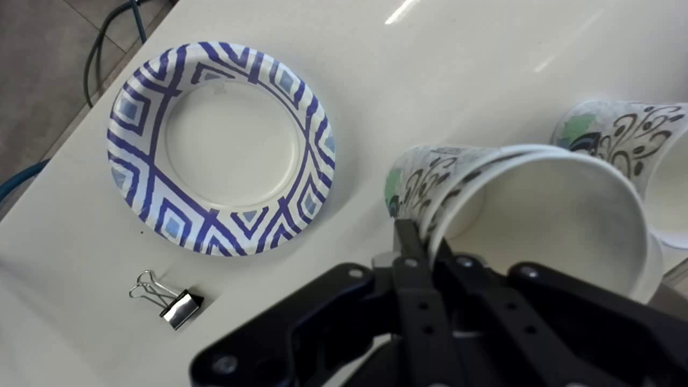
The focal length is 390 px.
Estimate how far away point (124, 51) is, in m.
1.071
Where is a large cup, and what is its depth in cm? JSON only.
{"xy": [631, 133], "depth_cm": 24.4}
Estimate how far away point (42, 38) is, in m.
1.042
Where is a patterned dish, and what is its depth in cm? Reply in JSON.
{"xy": [221, 141], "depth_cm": 29.6}
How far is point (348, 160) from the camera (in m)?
0.314
